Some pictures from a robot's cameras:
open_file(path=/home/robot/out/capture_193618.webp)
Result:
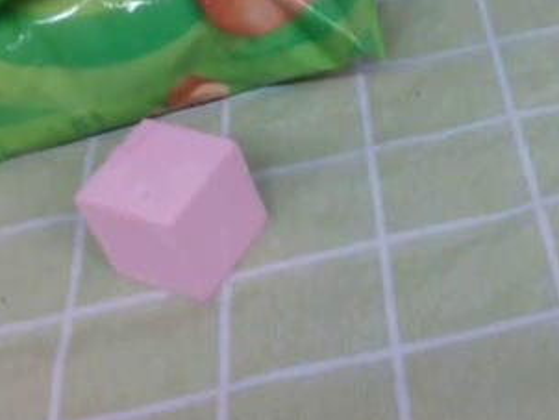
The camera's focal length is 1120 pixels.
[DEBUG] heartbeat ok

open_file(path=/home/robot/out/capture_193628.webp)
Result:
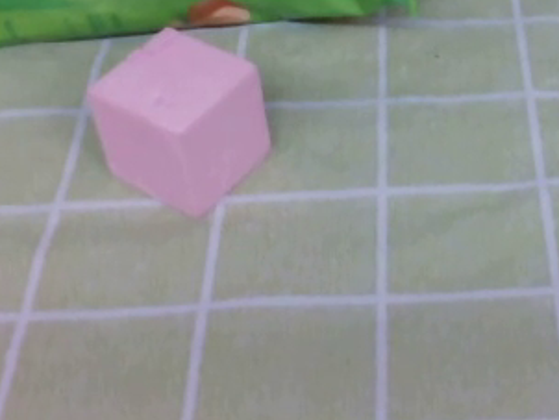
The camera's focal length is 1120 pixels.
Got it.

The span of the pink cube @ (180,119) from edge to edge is 53 mm.
